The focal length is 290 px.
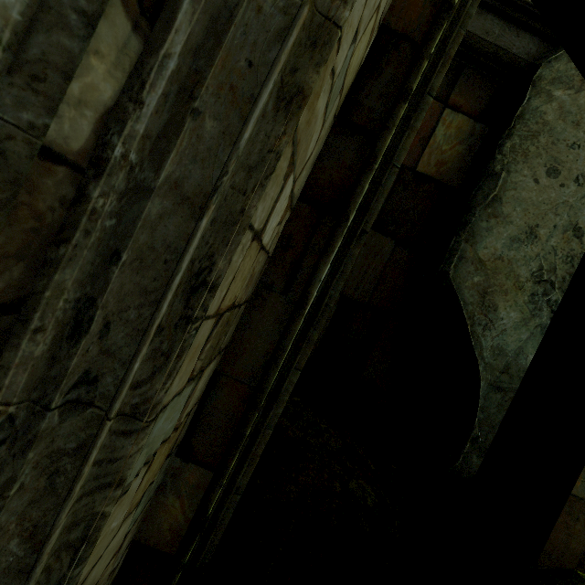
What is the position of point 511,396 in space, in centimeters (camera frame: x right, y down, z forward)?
(311, 147, 415)

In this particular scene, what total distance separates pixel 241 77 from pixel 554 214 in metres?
4.94

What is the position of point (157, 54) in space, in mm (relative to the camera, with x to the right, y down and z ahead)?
(-311, -550, 676)

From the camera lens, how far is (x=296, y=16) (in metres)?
0.82

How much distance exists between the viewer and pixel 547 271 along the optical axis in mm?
4000

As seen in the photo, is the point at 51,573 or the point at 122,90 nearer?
the point at 122,90

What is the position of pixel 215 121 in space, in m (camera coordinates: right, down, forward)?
(-0.21, -0.48, 0.81)

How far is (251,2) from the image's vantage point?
2.52ft

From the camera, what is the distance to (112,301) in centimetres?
79

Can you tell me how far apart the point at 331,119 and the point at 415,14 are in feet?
3.54

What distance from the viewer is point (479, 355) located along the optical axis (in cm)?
415

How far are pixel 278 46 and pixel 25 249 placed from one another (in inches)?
32.6

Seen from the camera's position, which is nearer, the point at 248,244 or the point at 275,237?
the point at 248,244

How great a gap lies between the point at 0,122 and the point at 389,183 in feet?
7.11

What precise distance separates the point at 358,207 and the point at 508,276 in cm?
328

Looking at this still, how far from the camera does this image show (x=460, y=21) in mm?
2137

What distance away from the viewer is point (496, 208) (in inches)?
163

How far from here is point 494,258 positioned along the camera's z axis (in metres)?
4.14

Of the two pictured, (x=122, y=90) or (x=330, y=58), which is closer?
(x=122, y=90)

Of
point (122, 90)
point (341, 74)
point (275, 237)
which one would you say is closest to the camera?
point (122, 90)

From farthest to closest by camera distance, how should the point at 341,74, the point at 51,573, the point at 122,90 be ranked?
the point at 341,74
the point at 51,573
the point at 122,90

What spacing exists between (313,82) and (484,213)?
430cm

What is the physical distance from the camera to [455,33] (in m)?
2.14
